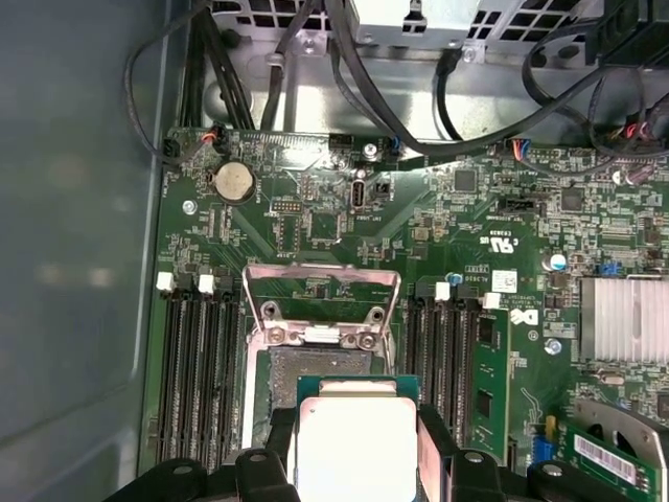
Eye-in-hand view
**Question:** What's the depth of pixel (x=92, y=437) in this frame (millimetres)? Leave out the unit.
**Answer:** 173

**Question:** depth of pixel (x=361, y=107)
Answer in millimetres. Leave out the unit.
**Answer:** 172

**Question:** Camera-to-pixel (x=351, y=15) range (millimetres)? Leave out the unit.
**Answer:** 148

